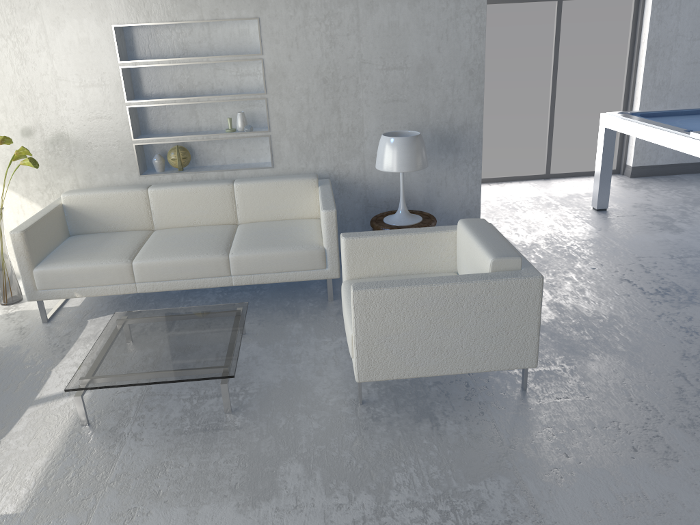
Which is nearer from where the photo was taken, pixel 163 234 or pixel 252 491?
pixel 252 491

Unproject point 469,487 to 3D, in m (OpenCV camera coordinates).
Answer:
(0.44, 0.82, 2.21)

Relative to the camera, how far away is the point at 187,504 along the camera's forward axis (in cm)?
220

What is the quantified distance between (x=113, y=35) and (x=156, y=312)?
1877mm

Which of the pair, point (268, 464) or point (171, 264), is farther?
point (171, 264)

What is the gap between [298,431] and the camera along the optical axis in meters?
2.57

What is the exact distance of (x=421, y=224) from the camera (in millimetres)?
4011

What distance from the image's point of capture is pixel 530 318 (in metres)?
2.56

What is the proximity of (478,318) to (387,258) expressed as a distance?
72 cm

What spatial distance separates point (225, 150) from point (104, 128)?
826mm

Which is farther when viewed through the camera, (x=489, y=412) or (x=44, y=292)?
(x=44, y=292)

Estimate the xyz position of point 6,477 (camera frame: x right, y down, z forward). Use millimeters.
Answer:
(-1353, 847, 2388)

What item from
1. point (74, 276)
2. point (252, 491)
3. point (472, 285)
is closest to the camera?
point (252, 491)

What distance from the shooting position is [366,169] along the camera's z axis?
433 centimetres

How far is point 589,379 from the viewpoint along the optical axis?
2832mm

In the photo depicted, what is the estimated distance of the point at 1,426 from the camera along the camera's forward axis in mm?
2711

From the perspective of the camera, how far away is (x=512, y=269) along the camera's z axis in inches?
101

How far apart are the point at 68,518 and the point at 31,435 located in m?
0.63

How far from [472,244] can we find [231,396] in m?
1.33

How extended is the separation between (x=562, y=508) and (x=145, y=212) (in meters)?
3.12

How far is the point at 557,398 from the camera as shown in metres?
2.70

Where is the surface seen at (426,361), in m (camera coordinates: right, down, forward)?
(0.33, 0.42, 2.60)

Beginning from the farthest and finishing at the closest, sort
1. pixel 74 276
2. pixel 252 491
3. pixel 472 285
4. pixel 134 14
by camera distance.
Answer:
pixel 134 14 > pixel 74 276 > pixel 472 285 > pixel 252 491
